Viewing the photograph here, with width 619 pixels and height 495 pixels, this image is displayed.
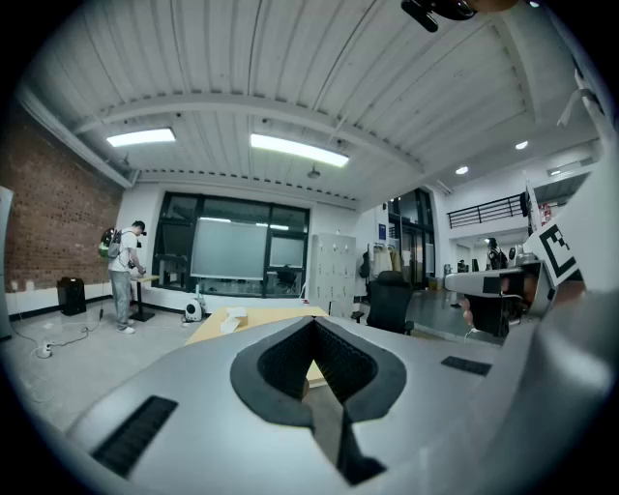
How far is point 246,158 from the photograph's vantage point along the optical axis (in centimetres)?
207.8

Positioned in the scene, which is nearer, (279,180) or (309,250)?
(279,180)

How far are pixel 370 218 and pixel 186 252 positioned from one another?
458.3 cm

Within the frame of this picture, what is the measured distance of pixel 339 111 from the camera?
1.245 m

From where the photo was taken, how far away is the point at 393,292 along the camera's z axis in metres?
1.505

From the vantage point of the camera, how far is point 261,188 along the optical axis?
2804mm

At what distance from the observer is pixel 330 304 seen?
269.0 centimetres

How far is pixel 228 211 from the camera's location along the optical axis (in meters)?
2.954

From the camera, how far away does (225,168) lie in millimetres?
2313

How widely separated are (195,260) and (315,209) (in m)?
2.884

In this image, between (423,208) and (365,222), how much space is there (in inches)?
156.67

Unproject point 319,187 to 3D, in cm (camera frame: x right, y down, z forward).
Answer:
(17.5, -129.2, 304.1)

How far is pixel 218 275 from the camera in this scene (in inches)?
107.37

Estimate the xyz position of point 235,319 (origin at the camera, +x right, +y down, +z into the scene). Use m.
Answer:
(-0.496, 0.480, 0.825)

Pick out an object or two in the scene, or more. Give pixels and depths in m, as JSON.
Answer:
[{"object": "table", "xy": [261, 315], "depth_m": 1.096}]

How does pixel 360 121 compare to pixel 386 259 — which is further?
pixel 386 259

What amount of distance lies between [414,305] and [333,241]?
2802 mm

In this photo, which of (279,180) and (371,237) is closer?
(279,180)
